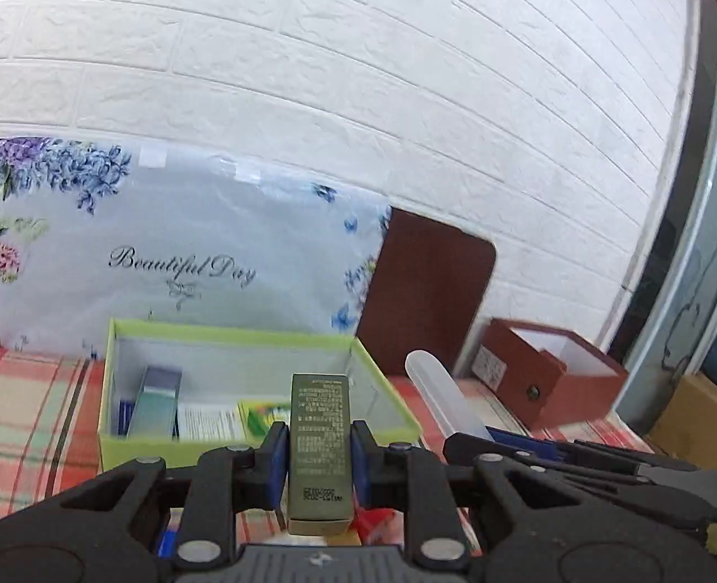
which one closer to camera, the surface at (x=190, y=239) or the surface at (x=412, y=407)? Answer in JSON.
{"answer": "surface at (x=190, y=239)"}

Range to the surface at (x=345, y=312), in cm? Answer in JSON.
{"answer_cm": 55}

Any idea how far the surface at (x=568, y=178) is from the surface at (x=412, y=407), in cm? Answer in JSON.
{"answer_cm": 49}

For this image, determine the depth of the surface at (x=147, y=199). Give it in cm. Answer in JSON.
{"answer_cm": 39}

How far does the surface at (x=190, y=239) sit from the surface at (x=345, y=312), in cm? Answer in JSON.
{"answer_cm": 22}

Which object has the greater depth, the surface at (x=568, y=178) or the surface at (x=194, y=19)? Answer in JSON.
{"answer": "surface at (x=568, y=178)"}

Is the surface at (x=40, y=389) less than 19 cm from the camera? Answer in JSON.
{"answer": false}

